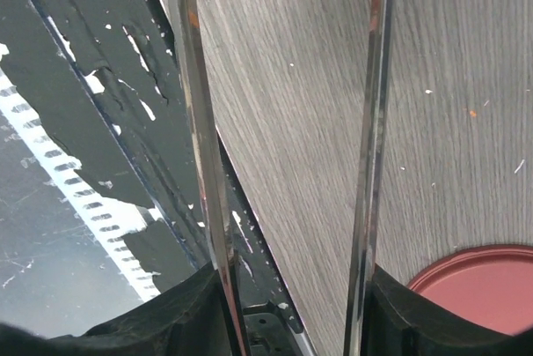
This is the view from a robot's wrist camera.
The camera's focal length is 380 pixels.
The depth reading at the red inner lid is 28 cm.
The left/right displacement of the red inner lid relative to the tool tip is 16 cm right.
